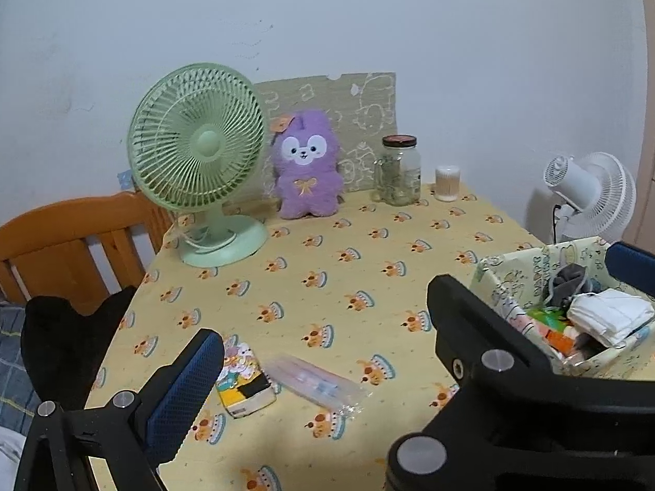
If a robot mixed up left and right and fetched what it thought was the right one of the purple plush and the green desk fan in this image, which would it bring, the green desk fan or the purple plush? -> the green desk fan
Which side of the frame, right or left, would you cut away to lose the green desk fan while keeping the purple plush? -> left
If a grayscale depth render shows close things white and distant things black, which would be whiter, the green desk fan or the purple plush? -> the green desk fan
